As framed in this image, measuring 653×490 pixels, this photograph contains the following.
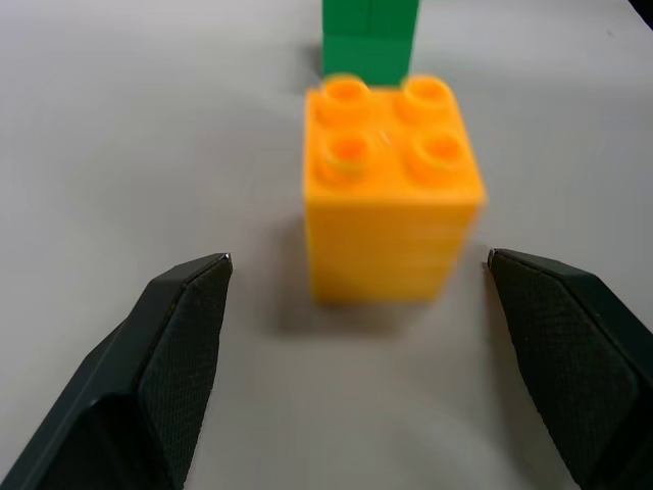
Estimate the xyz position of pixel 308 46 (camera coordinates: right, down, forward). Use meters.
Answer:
(-0.007, -0.078, 0.158)

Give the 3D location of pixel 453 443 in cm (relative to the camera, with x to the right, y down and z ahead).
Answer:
(2.4, 3.9, 7.8)

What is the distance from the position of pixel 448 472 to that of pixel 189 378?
0.051 meters

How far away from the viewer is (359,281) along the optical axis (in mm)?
87

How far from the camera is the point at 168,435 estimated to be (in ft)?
0.202

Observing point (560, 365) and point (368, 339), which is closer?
point (560, 365)

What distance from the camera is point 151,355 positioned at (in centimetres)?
5.8

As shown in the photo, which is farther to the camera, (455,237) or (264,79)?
(264,79)

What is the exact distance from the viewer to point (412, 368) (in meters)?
0.087

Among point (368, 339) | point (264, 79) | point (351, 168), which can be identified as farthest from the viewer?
point (264, 79)

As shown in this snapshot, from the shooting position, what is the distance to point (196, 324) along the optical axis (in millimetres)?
74

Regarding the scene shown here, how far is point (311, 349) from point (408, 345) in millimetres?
22

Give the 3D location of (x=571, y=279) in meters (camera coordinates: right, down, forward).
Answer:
(0.044, 0.006, 0.073)

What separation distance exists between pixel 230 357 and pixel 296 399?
17mm

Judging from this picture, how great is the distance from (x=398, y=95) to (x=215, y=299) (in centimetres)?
5.8

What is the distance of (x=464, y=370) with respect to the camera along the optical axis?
0.086 metres

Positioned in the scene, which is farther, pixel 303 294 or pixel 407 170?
pixel 303 294

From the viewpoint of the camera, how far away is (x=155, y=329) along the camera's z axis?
0.062 m

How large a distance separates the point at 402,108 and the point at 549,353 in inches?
2.15

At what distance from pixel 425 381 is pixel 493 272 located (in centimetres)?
3.4

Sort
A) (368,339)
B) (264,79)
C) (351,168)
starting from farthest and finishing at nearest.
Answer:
(264,79)
(368,339)
(351,168)

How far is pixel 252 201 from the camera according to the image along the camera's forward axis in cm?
11.3

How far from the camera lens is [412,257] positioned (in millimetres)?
80
